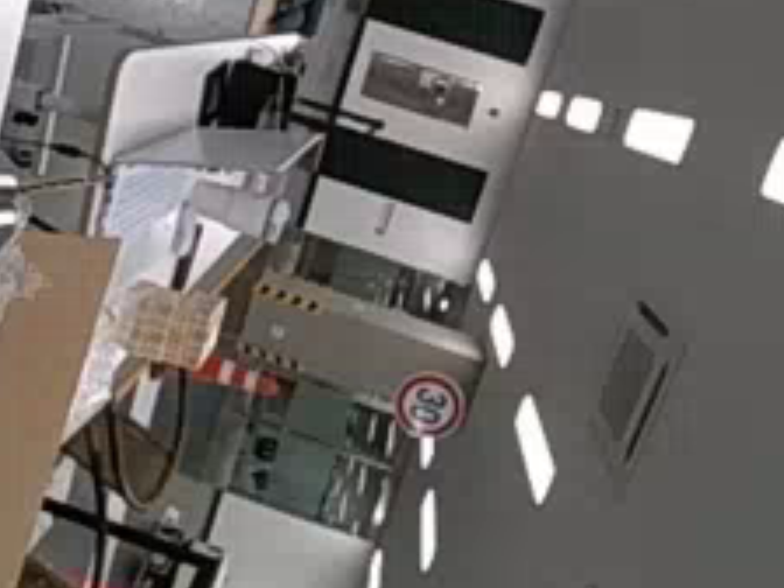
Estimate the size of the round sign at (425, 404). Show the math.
True span ≈ 43.6 cm
Endpoints: (397, 404), (463, 404)
Span in pixels = 463 - 397 = 66 px
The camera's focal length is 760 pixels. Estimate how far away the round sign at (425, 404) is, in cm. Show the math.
Distance = focal length × true span / span in pixels = 760 × 43.6 / 66 = 502.1 cm
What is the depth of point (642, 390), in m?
4.036
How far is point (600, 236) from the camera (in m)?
5.763
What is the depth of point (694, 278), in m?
3.905
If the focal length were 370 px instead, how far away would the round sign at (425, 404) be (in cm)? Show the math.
Distance = focal length × true span / span in pixels = 370 × 43.6 / 66 = 244.4 cm
